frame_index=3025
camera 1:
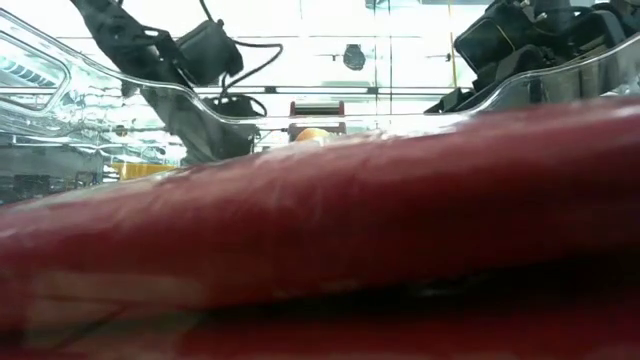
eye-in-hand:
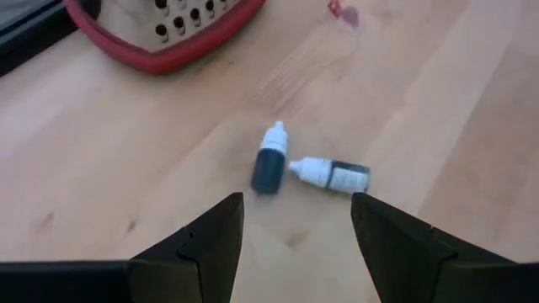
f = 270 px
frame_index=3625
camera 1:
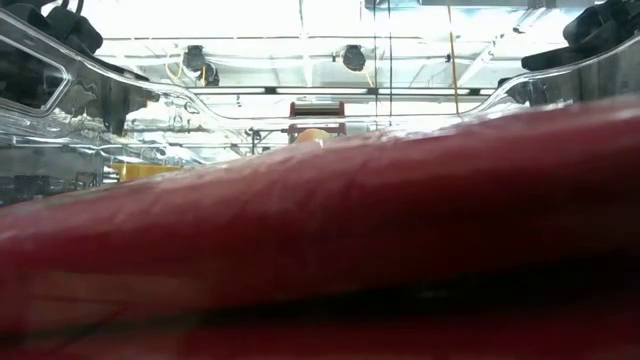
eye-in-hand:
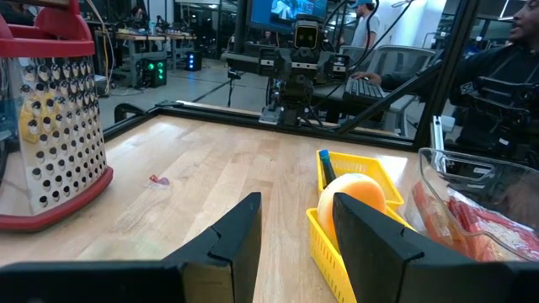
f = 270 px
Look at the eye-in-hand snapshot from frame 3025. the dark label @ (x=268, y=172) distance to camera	16.6 cm
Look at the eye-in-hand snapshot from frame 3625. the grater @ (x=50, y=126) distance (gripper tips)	30.0 cm
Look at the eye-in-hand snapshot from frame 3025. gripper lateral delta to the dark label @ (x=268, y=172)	left 1.2 cm
